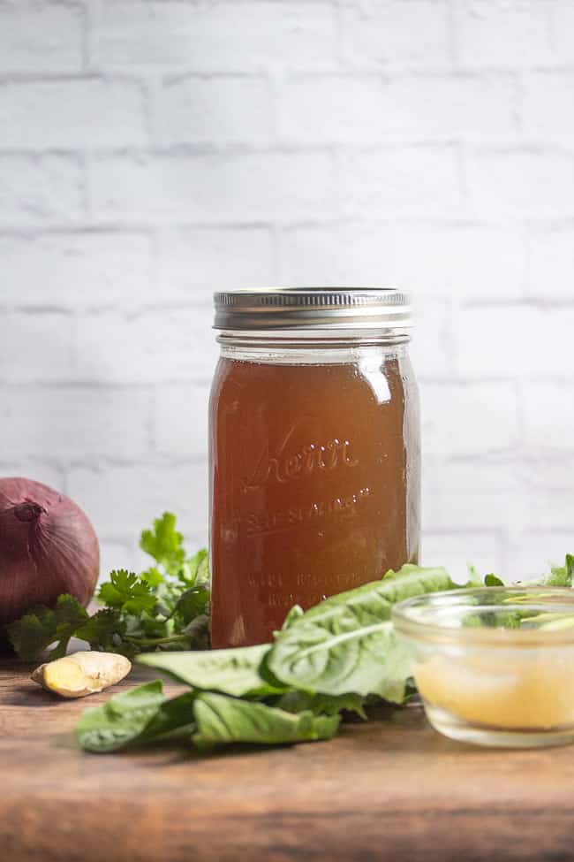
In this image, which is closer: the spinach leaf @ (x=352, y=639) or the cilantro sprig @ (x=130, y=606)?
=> The spinach leaf
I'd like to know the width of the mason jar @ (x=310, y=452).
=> 3.9 inches
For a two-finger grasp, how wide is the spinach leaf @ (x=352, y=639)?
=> 2.0 inches
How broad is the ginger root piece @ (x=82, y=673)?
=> 0.8 inches
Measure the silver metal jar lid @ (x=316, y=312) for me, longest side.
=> 3.5 inches
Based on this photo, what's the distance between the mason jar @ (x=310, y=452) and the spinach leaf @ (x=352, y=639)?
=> 4.1 inches
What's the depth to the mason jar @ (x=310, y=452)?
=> 32.5 inches
